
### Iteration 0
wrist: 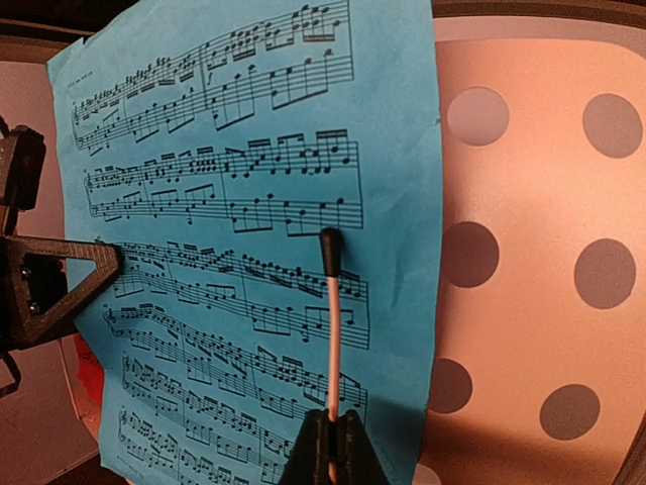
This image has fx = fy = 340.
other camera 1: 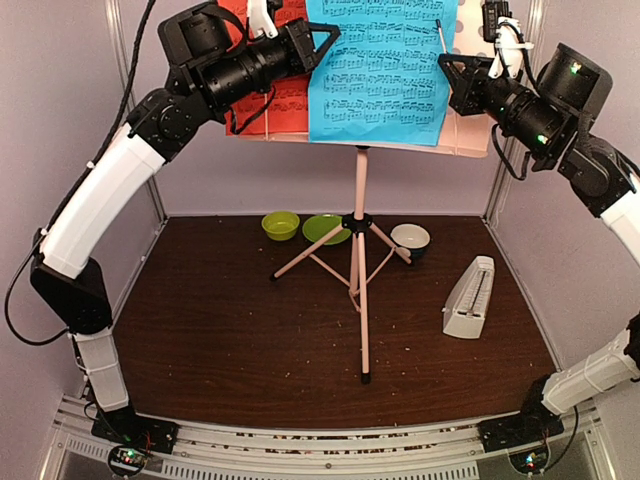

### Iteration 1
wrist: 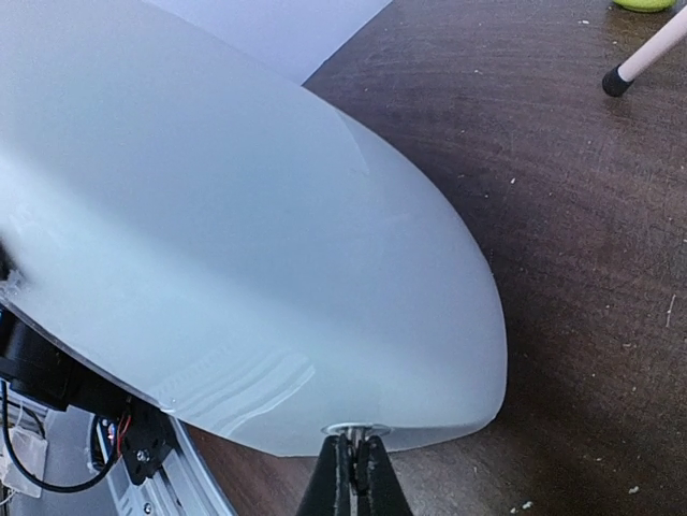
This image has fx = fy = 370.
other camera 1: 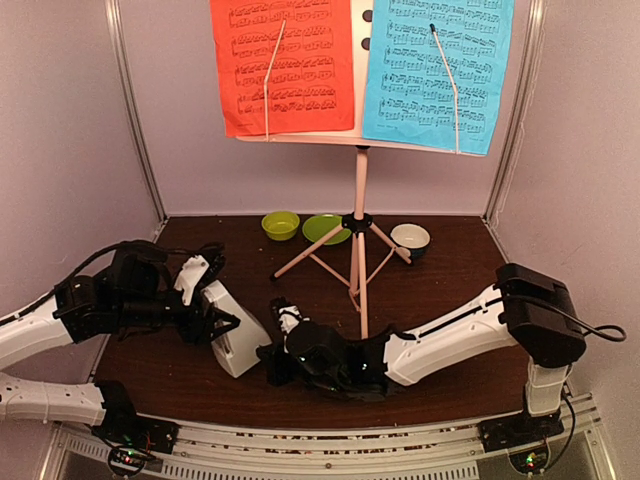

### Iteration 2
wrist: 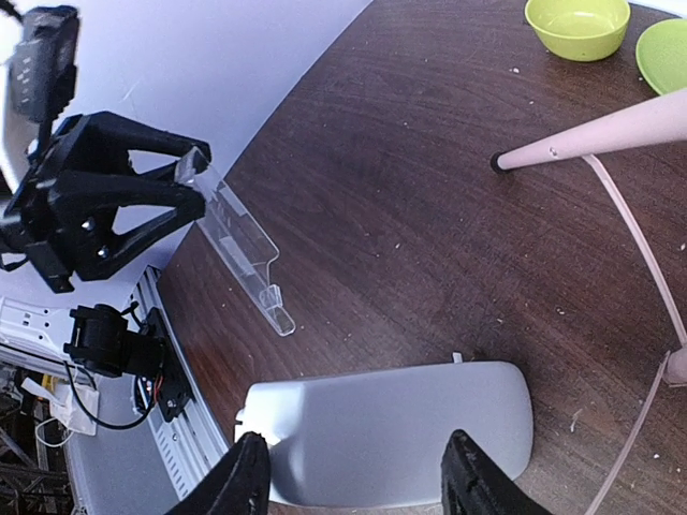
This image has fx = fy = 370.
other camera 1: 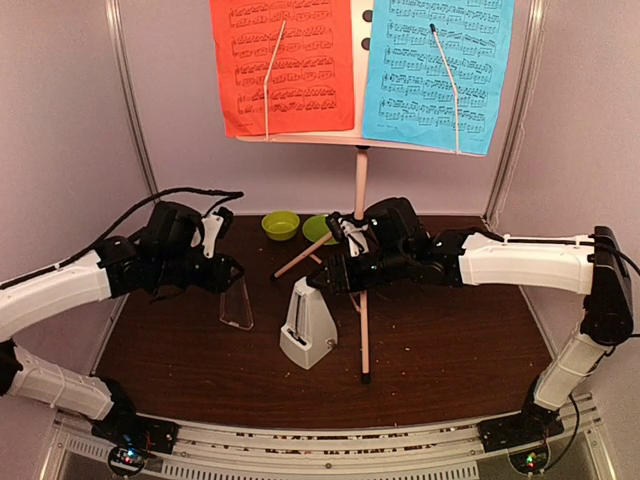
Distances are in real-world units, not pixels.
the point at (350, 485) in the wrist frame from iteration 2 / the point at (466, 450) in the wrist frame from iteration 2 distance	45 mm.
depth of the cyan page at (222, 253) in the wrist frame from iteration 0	129 mm.
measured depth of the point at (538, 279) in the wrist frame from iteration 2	255 mm.
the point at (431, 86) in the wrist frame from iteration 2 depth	395 mm.
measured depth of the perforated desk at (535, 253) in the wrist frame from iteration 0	85 mm.
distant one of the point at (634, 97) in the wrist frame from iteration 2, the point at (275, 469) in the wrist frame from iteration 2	The point at (634, 97) in the wrist frame from iteration 2.
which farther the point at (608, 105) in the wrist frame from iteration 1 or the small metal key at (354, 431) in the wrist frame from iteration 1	The point at (608, 105) in the wrist frame from iteration 1.
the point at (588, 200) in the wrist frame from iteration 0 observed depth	77 mm.
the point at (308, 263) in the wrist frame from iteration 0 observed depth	110 mm.
